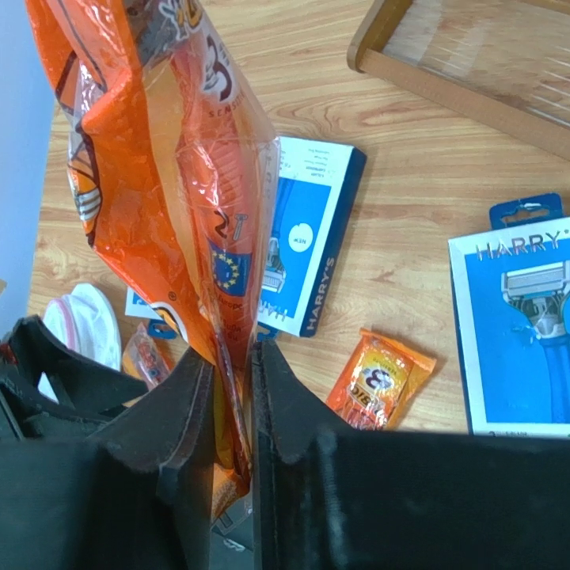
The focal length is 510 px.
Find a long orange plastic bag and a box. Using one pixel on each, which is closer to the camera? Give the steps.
Long orange plastic bag: at (172, 137), depth ≈ 10.7 cm
Box: at (556, 355), depth ≈ 37.0 cm
Depths: 10.7 < 37.0
Answer: long orange plastic bag
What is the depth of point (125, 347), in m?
0.684
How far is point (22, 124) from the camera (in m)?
0.858
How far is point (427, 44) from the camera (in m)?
0.476
